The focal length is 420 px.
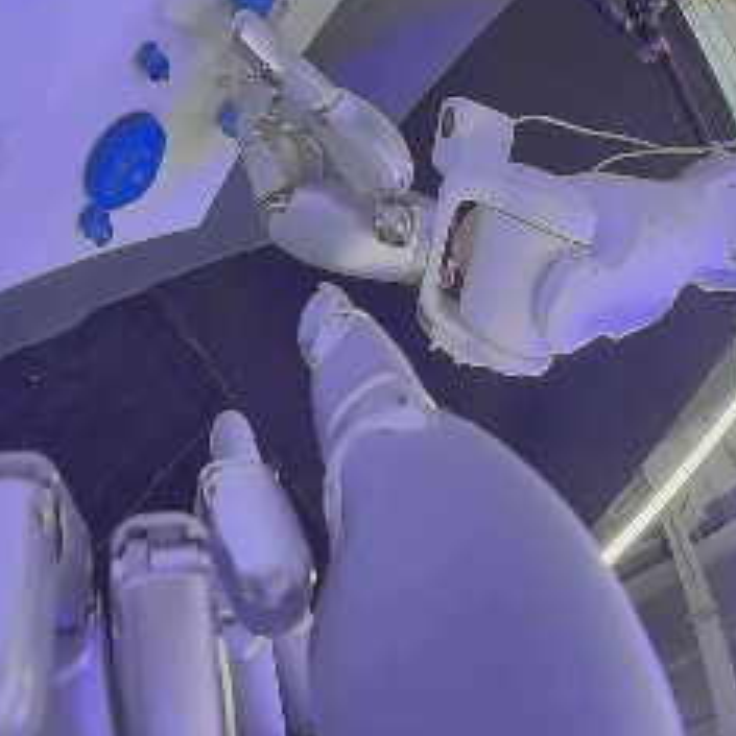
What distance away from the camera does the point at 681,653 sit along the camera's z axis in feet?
6.379

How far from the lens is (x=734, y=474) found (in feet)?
8.371

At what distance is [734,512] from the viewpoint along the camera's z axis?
2449mm

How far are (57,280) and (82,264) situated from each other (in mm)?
24

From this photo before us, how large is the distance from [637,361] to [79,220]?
51.50 inches

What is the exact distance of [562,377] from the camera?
1085 millimetres

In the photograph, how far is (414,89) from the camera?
64.5 centimetres

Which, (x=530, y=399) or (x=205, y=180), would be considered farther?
(x=530, y=399)

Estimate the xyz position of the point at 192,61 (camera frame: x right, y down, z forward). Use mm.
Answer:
(-111, -168, 247)

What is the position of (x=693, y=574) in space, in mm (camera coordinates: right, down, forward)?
(2024, 897, 1999)

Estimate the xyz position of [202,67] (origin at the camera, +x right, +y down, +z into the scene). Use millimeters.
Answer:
(-109, -170, 259)

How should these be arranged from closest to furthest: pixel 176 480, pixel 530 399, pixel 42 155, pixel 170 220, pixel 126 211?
pixel 42 155, pixel 126 211, pixel 170 220, pixel 176 480, pixel 530 399

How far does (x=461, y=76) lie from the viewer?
0.706 meters

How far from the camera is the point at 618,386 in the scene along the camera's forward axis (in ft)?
3.659

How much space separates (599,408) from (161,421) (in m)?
1.136

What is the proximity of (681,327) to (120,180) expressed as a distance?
4.645 ft

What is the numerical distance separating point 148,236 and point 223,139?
97mm

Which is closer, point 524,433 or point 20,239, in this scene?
point 20,239

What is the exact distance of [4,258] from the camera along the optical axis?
0.680 feet

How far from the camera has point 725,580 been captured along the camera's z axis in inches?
81.69

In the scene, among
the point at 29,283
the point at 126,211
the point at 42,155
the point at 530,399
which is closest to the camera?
the point at 42,155

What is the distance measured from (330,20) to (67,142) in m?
0.233

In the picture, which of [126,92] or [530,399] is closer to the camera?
[126,92]
